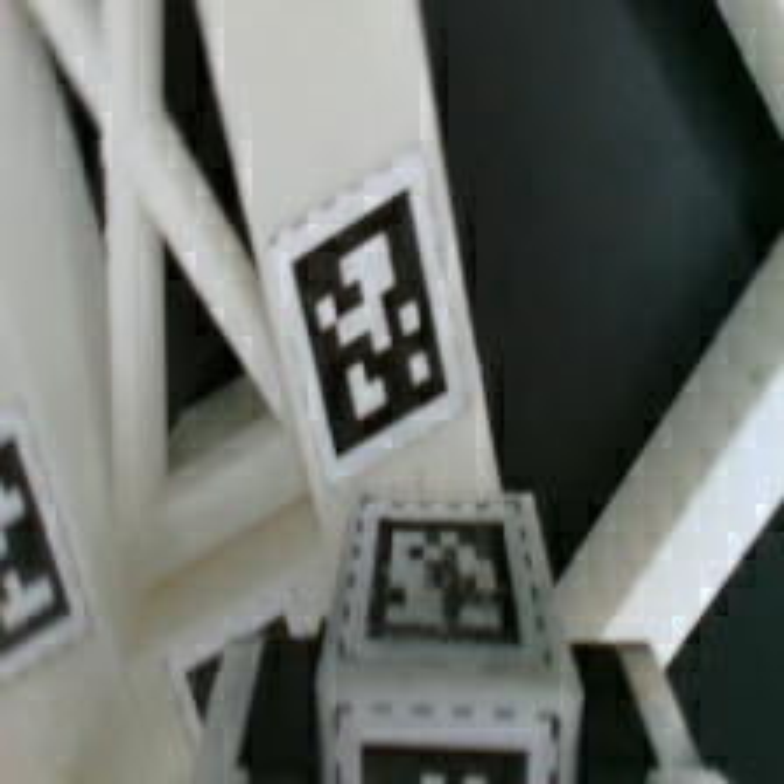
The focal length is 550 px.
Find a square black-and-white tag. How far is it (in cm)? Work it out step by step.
Pixel: (362, 274)
Edge pixels: (295, 335), (446, 304)
Size in the image = sqrt((446 - 295)^2 + (335 - 304)^2) = 154 px
True size ≈ 2.4 cm
Distance from the camera = focal length * true size / size in the image = 550 * 2.4 / 154 = 8.6 cm
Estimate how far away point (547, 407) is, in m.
0.19
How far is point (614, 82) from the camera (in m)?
0.17
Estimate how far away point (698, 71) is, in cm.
17.4
